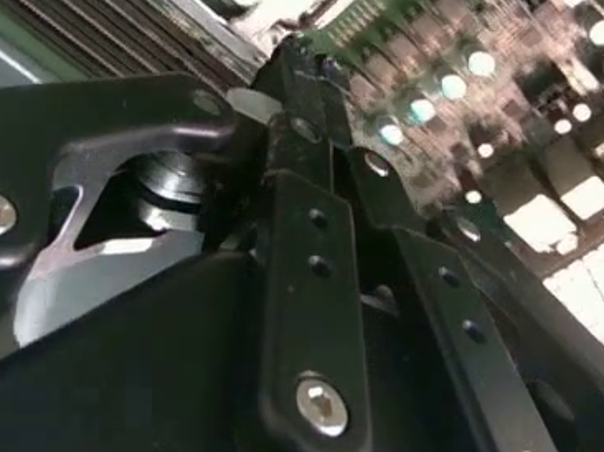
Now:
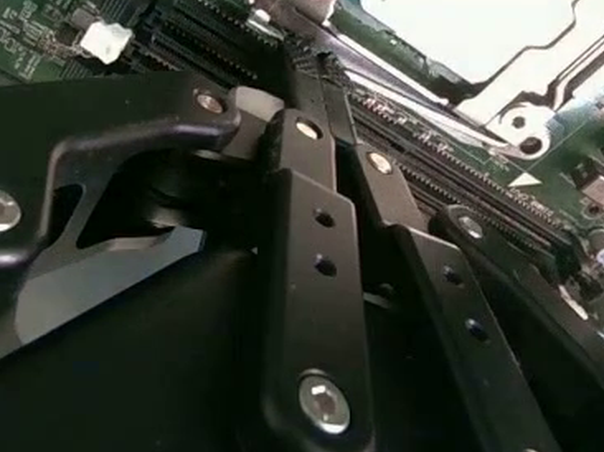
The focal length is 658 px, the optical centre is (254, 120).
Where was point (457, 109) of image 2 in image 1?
[232, 26]
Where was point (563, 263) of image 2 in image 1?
hidden
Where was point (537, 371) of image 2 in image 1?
on the gripper
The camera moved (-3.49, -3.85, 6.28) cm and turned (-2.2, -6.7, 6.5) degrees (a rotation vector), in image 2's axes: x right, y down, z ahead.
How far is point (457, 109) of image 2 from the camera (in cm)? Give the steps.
Match in image 1: (232, 26)
Lens distortion: small
Without the rotation = (232, 26) rotated by (2.2, 6.7, -6.5) degrees = (297, -1)
Shift in x = 297 − 457 = -160 px
Pixels from centre = 297 − 254 = 43 px
Depth = (focal length × move right − pixels from centre × move ahead) ÷ shift = (658 × (-3.49) − 43 × 6.28) ÷ (-160) = (-2296.42 − 270.04) ÷ (-160) = -2566.46 ÷ (-160) = 16.0 cm
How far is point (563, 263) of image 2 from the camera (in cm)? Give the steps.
Match in image 1: hidden, so can't triangulate
Depth ≈ 18.4 cm
